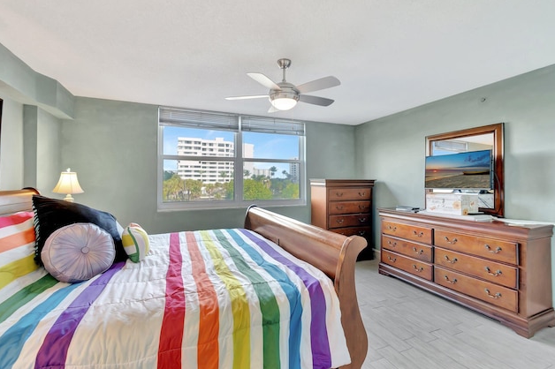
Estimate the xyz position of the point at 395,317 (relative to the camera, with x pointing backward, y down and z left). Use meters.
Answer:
(-2.37, 1.24, -1.10)

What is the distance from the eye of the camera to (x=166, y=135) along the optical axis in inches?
150

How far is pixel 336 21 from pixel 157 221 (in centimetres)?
327

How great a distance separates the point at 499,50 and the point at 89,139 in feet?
14.8

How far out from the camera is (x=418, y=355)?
1856 millimetres

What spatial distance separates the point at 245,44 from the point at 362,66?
44.3 inches

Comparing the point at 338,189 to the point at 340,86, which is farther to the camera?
the point at 338,189

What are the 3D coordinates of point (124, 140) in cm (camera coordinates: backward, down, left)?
(-352, -60, 210)

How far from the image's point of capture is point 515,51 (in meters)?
2.11

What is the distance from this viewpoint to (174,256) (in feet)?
6.17

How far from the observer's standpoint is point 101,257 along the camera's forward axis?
1544mm

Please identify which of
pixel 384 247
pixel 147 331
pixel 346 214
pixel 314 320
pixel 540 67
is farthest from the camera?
pixel 346 214

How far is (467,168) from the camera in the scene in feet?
9.56

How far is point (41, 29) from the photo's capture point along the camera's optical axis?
187cm

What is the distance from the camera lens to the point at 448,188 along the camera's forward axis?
10.3 feet

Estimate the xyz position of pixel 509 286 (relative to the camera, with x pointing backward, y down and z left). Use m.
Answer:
(-2.21, 0.89, -2.01)

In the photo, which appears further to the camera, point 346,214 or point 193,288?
point 346,214

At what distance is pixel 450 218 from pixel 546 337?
1145 mm

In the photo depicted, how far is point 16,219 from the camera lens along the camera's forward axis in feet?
5.17

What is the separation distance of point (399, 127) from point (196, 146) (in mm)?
3166

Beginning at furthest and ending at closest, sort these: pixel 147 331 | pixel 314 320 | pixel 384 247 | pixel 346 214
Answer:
pixel 346 214, pixel 384 247, pixel 314 320, pixel 147 331

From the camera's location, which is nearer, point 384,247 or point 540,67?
point 540,67

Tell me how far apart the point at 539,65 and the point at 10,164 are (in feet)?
17.0
